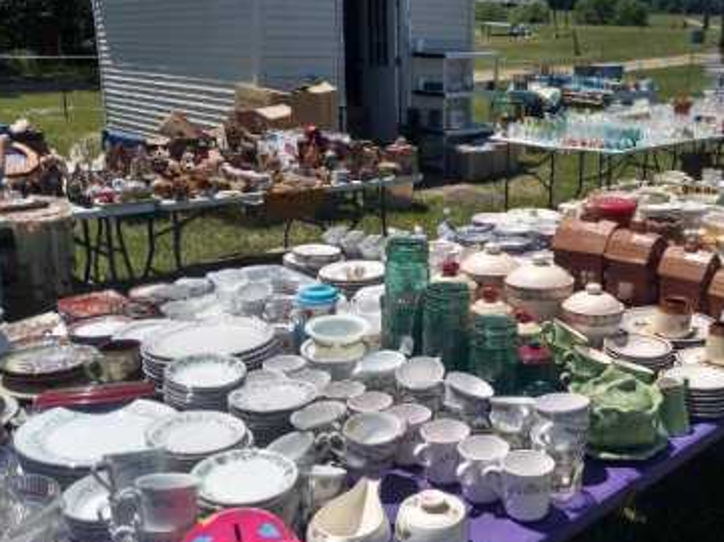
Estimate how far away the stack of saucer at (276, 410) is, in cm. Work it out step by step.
Edges: (255, 440), (314, 387)
Actual span ≈ 18.2 cm
Apparent span = √((314 − 255)² + (440 − 387)²) = 79 px
Focal length ≈ 790 px
Distance = focal length × actual span / apparent span = 790 × 18.2 / 79 = 182.0 cm
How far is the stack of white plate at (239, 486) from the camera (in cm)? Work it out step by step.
Edges: (191, 472), (300, 488)
Actual span ≈ 21.0 cm
Apparent span = √((300 − 191)² + (488 − 472)²) = 110 px
Distance = focal length × actual span / apparent span = 790 × 21.0 / 110 = 150.8 cm
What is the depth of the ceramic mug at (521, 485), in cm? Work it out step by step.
Edges: (522, 449), (522, 523)
Actual span ≈ 15.8 cm
Apparent span = 523 − 449 = 74 px
Distance = focal length × actual span / apparent span = 790 × 15.8 / 74 = 168.7 cm
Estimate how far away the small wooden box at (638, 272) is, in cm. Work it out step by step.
Edges: (633, 229), (633, 306)
Actual span ≈ 27.2 cm
Apparent span = 306 − 229 = 77 px
Distance = focal length × actual span / apparent span = 790 × 27.2 / 77 = 279.1 cm
